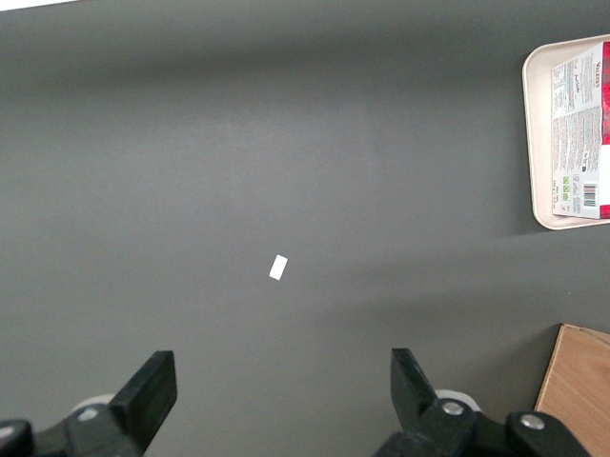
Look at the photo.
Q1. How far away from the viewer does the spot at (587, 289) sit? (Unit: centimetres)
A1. 56.1

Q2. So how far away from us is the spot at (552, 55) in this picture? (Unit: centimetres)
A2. 51.6

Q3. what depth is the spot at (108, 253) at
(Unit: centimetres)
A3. 58.4

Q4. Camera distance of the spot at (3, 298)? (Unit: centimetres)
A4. 55.2

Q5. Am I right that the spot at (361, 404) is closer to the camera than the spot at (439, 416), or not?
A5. Nope

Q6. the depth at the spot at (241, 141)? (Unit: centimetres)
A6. 55.8

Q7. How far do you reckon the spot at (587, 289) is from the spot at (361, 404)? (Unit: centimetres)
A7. 39.2

